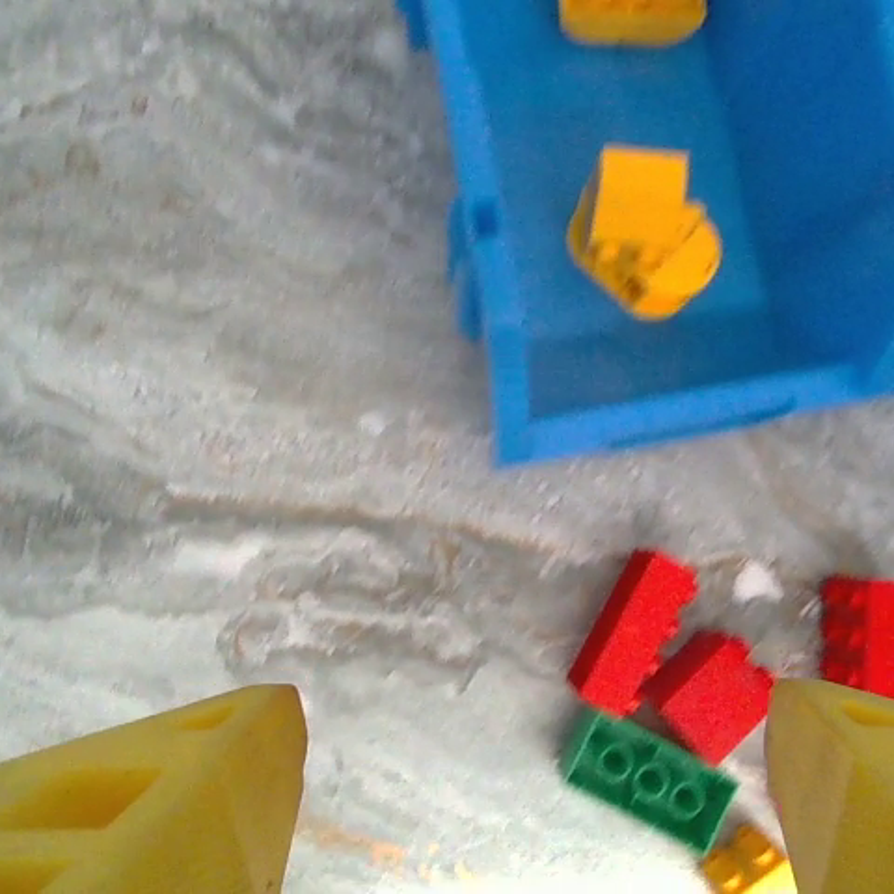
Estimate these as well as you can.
**Question:** To measure how far the small yellow block at (673, 27) is from the gripper, holding the tape's zero end at the small yellow block at (673, 27), which way would the tape run as seen from the camera, right or left?
**Answer:** Left.

**Question:** With col = int(2 * x / width), which index would the small yellow block at (673, 27) get, column 1 or column 0?
**Answer:** Column 1.

